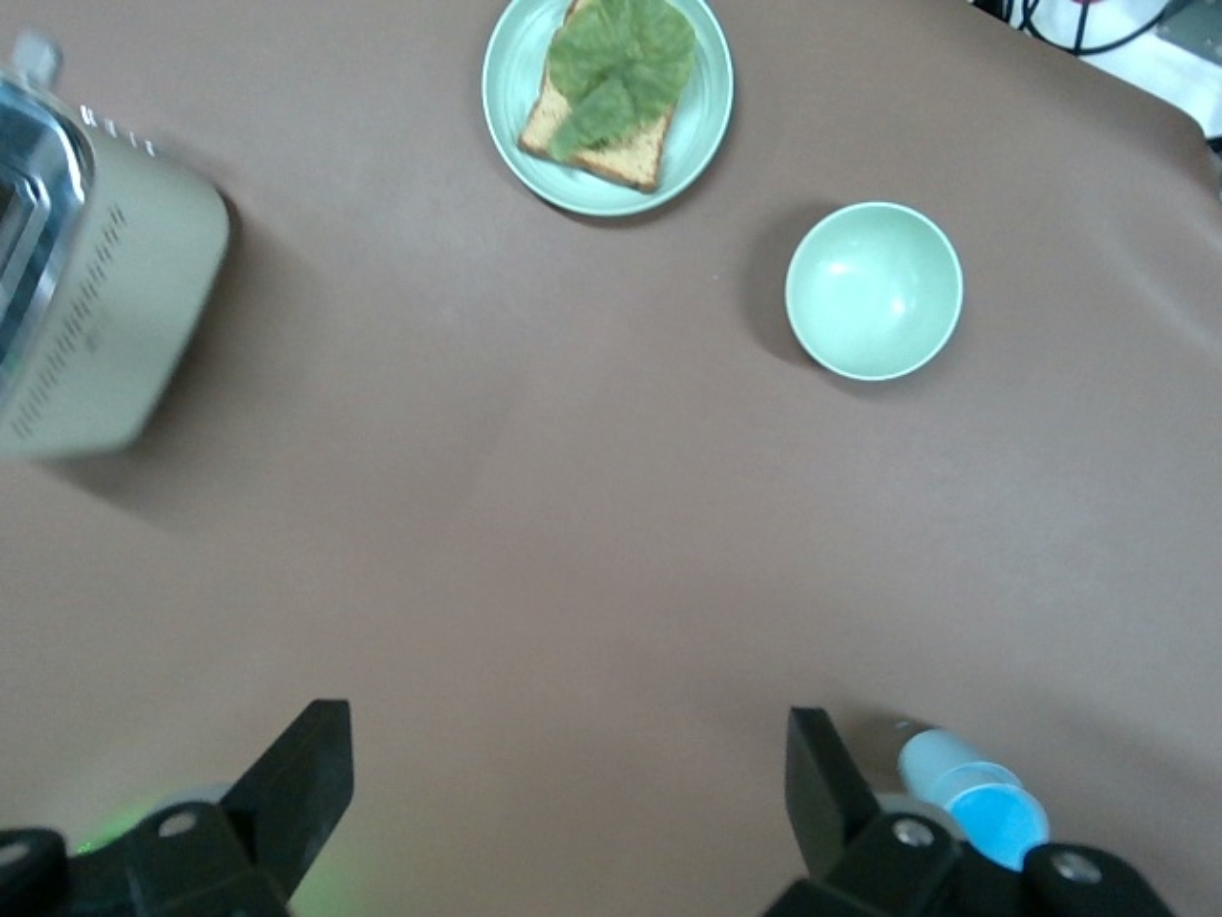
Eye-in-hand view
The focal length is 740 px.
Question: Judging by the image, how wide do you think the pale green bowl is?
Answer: 0.132 metres

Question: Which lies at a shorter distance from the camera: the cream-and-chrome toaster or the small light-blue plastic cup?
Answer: The cream-and-chrome toaster

